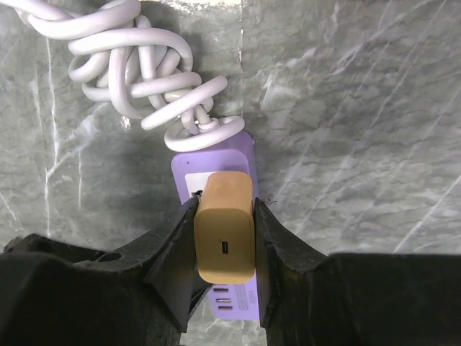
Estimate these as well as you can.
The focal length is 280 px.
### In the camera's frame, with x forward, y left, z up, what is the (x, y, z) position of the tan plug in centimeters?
(13.0, 0.5, -3.1)

